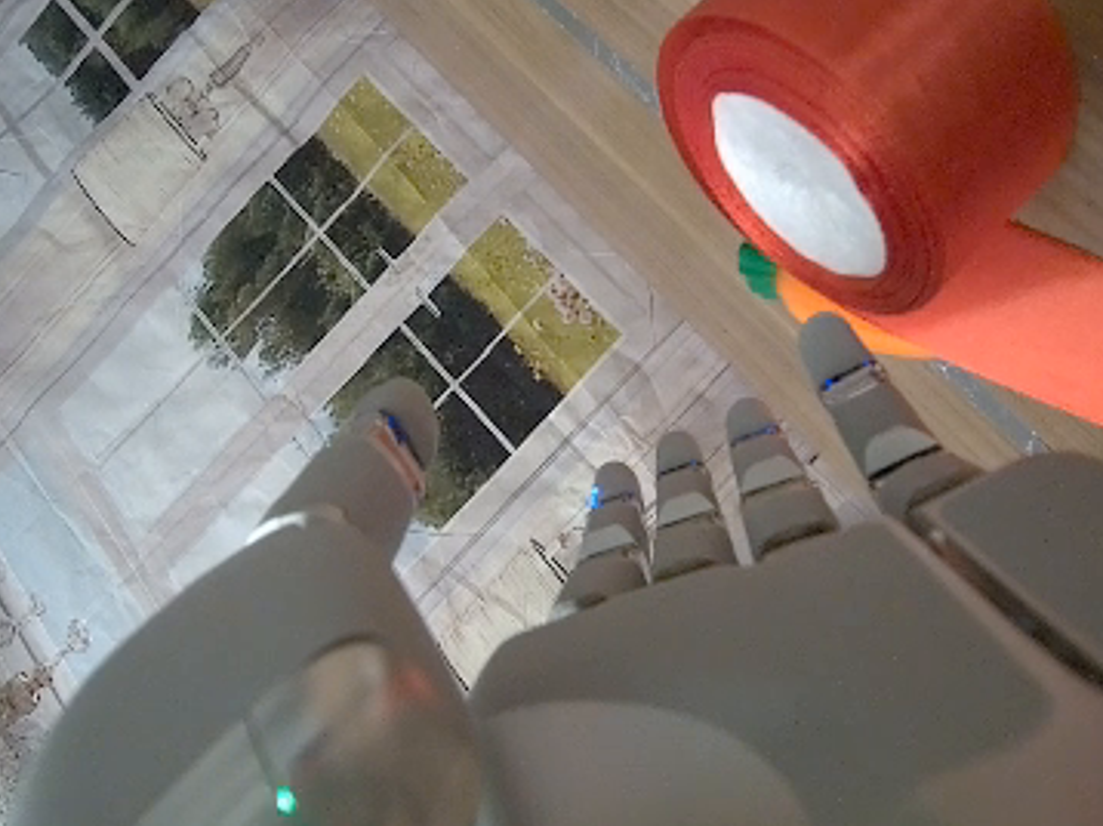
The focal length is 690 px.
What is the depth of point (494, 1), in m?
0.383
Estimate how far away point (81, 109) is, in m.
0.709
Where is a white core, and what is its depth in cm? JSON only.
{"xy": [790, 177], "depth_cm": 17.9}
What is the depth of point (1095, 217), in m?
0.165
